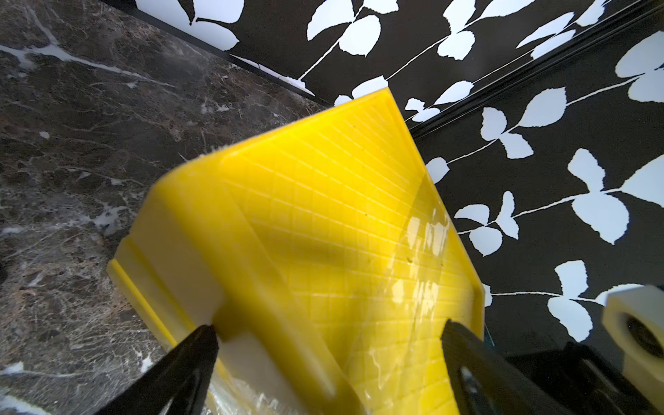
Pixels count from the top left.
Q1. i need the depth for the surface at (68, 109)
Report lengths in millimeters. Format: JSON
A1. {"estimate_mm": 224}

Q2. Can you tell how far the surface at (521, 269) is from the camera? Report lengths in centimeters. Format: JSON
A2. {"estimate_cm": 60.8}

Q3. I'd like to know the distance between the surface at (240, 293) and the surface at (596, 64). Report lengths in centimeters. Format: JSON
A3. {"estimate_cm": 84.8}

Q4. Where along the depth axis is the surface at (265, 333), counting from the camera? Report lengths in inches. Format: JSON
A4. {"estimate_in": 3.1}

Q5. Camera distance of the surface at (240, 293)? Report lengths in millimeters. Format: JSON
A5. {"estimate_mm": 78}

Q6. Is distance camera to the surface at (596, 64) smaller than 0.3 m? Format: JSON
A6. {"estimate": false}

